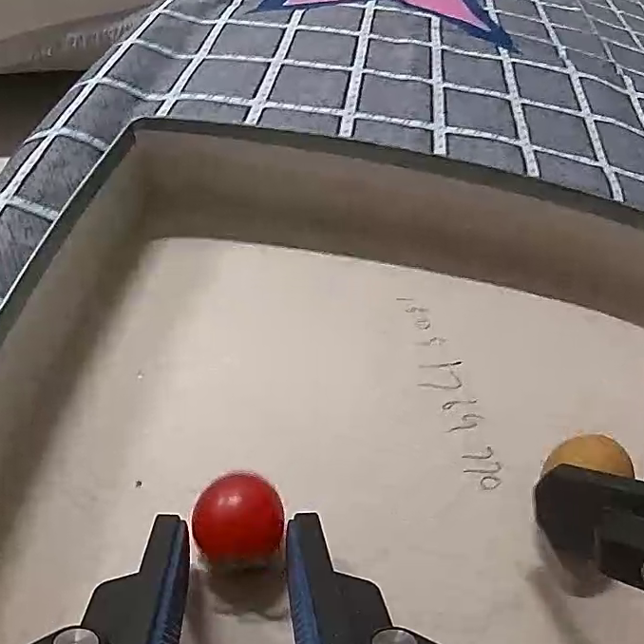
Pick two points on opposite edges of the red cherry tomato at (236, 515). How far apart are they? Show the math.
Real span ≈ 1.9 cm
Edge pixels: (233, 473), (241, 562)
Span in the image = √((241 − 233)² + (562 − 473)²) = 89 px
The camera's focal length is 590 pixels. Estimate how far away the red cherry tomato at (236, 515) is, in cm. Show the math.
Depth = focal length × real span ÷ span in the image = 590 × 1.9 ÷ 89 = 12.6 cm
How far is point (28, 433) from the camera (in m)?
0.149
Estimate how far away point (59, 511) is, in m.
0.140
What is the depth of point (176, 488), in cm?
14.2
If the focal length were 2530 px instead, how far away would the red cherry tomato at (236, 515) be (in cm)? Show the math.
Depth = focal length × real span ÷ span in the image = 2530 × 1.9 ÷ 89 = 54.0 cm
